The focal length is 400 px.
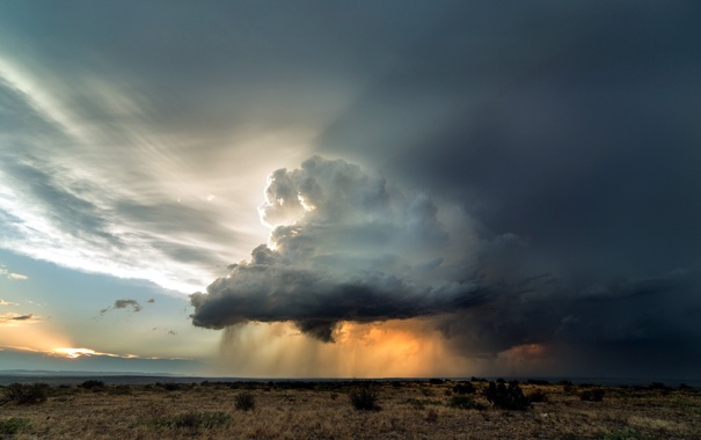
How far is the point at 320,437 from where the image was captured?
20.0 meters

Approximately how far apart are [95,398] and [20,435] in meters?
26.5

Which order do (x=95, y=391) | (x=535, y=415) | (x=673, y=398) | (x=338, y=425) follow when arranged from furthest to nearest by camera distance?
(x=95, y=391)
(x=673, y=398)
(x=535, y=415)
(x=338, y=425)

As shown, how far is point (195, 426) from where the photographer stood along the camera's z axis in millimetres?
22031

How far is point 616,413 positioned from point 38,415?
129ft

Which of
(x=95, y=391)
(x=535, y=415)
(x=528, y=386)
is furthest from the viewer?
(x=528, y=386)

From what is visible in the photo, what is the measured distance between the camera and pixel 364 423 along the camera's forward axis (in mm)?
23672

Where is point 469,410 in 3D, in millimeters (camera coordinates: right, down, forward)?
(8817, 14081, 29469)

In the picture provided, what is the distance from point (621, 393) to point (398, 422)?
4190 cm

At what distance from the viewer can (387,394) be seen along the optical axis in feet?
160

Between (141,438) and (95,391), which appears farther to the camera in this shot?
(95,391)

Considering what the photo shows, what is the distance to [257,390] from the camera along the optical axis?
5934 centimetres

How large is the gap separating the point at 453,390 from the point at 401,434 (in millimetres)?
37811

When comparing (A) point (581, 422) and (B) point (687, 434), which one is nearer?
(B) point (687, 434)

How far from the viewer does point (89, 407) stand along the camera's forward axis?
32.6 m

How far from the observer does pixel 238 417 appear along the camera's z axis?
85.6 feet

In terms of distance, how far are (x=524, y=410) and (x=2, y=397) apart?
153 ft

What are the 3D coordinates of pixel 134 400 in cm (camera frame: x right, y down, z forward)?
(-2153, 1800, 3984)

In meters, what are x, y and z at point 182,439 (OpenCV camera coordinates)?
(-7.82, 10.22, 18.56)

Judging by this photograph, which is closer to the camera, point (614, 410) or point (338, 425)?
point (338, 425)

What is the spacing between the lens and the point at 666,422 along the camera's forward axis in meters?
23.1

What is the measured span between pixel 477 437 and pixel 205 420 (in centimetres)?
1506

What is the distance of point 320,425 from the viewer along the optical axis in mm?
22797
